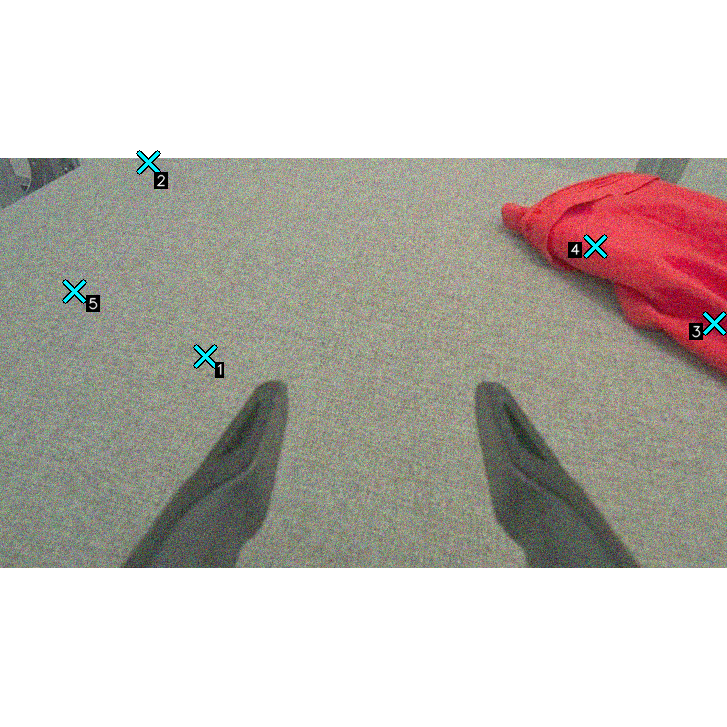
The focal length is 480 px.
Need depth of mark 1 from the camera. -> Approximately 191 mm
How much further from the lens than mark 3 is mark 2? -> Approximately 110 mm
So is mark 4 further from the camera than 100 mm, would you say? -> Yes
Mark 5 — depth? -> Approximately 214 mm
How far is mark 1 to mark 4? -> Approximately 187 mm
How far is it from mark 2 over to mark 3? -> Approximately 333 mm
